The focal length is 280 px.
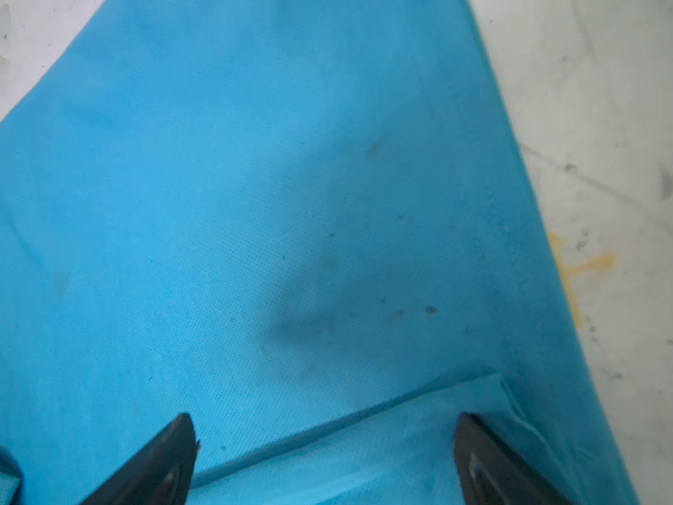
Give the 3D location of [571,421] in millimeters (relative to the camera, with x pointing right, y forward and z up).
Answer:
(71, 86, -48)

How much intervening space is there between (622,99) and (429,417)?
0.343ft

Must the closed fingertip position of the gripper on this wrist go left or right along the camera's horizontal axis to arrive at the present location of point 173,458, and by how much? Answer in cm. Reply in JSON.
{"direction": "left", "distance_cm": 4.0}

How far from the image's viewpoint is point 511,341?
91mm

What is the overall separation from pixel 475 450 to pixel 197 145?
0.496 feet

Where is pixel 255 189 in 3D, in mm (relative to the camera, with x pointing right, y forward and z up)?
(-35, 121, 25)

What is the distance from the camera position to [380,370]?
105 mm

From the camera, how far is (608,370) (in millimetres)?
83

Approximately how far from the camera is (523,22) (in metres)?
0.090

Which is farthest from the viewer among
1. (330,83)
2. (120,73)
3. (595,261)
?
(120,73)

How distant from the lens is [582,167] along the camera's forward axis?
8.5 centimetres

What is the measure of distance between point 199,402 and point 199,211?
0.290ft

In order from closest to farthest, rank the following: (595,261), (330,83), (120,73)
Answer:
(595,261)
(330,83)
(120,73)

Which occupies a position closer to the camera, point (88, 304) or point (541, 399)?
point (541, 399)

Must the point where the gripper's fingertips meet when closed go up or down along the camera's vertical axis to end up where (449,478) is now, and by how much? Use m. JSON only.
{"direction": "down", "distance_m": 0.019}

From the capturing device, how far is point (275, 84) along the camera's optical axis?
4.56 inches

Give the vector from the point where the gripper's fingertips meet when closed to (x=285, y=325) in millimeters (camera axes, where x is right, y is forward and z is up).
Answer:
(-17, 26, 25)

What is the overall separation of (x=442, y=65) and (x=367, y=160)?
1.39 inches

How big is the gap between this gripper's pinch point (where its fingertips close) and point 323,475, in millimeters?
39

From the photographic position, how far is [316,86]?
110 millimetres

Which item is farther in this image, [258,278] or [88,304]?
[88,304]

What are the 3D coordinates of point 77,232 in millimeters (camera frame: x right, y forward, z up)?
(-156, 164, 11)

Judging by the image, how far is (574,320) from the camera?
86 millimetres

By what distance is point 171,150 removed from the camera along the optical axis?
0.136 m

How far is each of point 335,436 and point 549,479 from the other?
0.071 m

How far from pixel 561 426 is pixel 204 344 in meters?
0.141

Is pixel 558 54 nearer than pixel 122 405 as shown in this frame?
Yes
